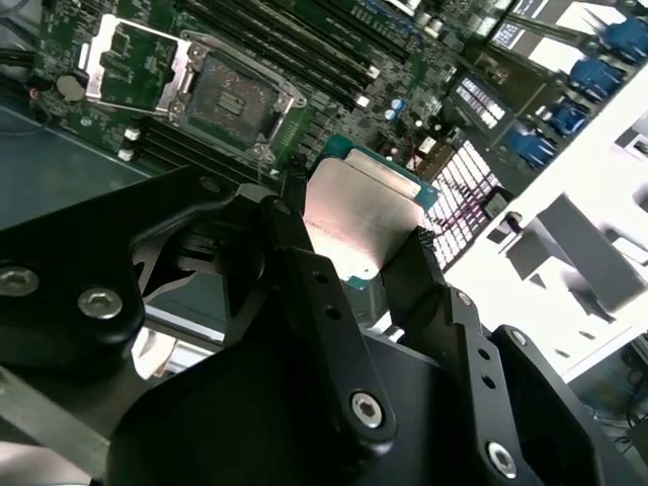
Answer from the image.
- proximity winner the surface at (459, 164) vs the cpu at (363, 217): The cpu at (363, 217)
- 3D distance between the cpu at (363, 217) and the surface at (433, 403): 3.0 inches
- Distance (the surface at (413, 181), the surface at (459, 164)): 6.6 inches
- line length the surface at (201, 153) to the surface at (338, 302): 11.6 inches
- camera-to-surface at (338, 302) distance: 3.2 inches
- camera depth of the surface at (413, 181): 5.5 inches
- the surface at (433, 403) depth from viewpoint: 3.1 inches
